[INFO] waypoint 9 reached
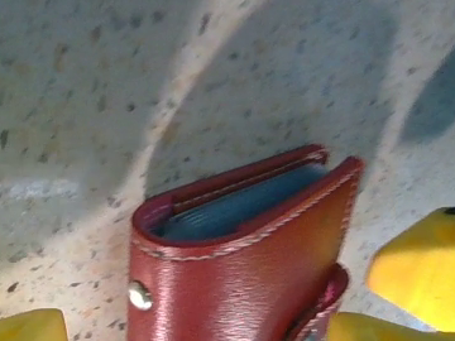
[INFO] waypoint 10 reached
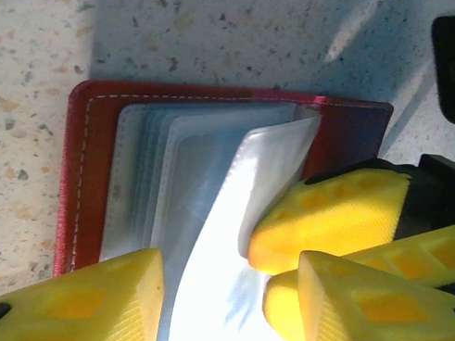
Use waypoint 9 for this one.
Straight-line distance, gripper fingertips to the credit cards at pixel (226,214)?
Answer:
Approximately 3.1 centimetres.
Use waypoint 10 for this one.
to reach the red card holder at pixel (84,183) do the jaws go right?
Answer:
No
